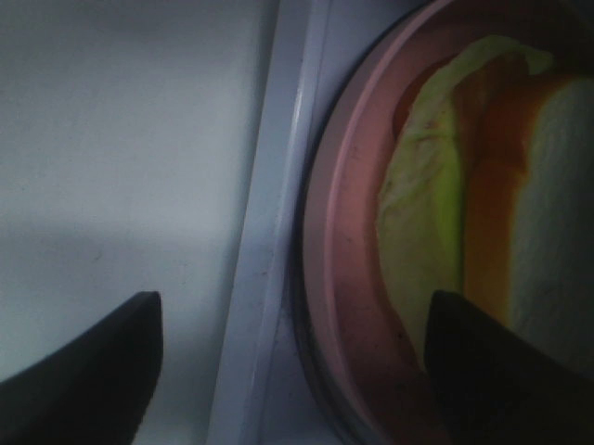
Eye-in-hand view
the surface at (58, 181) distance to camera:
185 millimeters
the sandwich at (520, 204) camera range:
188 millimeters
the round pink plate at (343, 259) range from camera:
191 millimeters
dist the surface at (80, 318) to the surface at (497, 378):
168 millimeters
depth reading for the surface at (92, 181):
192 millimeters
